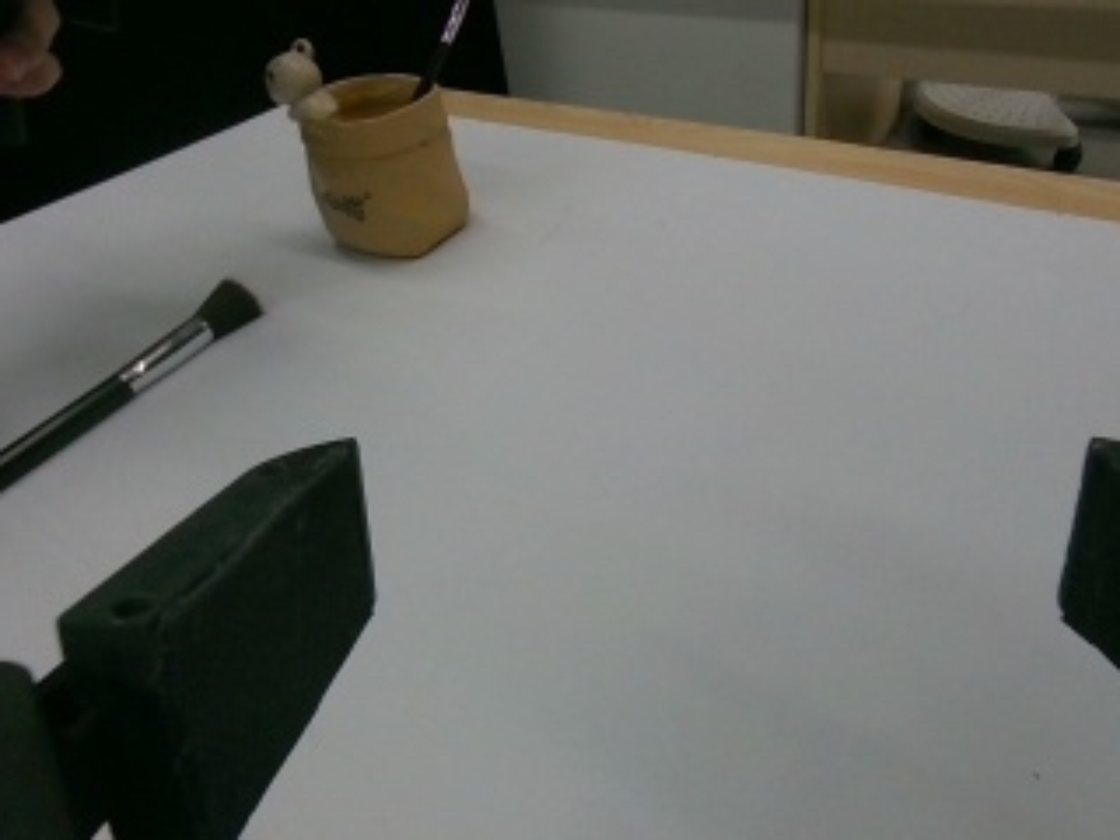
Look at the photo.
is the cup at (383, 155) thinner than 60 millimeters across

no

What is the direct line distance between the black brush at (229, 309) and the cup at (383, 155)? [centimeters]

11 centimeters

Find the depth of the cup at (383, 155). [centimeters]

38 centimeters

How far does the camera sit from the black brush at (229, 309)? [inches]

15 inches

